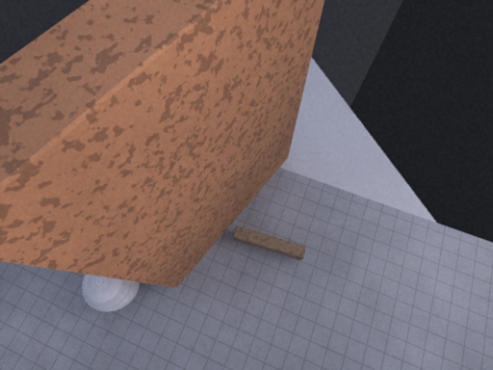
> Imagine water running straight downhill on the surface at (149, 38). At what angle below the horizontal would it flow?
0°
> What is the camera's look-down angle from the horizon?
69°
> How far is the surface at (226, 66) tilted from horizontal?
90°
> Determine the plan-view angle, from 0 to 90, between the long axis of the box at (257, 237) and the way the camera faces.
69°
